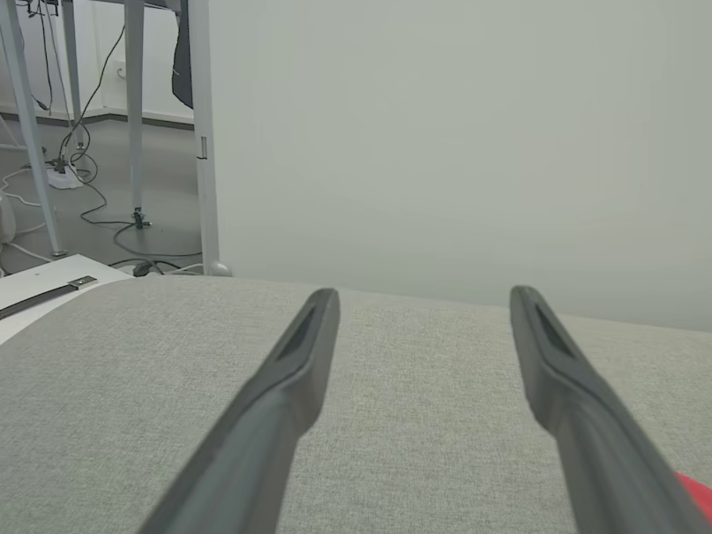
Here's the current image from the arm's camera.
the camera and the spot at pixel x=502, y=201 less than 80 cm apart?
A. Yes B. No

A

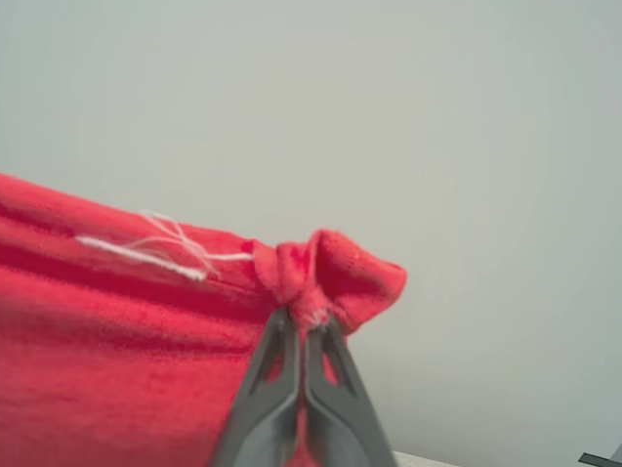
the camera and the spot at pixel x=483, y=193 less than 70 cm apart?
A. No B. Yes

B

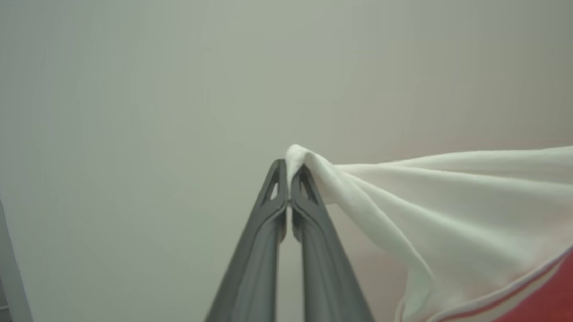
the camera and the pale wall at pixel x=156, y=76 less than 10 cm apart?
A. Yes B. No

B

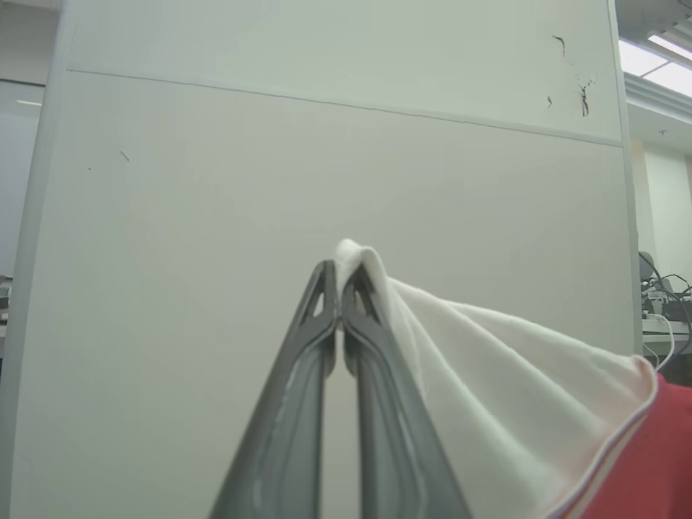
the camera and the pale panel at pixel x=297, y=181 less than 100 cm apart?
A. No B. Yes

B

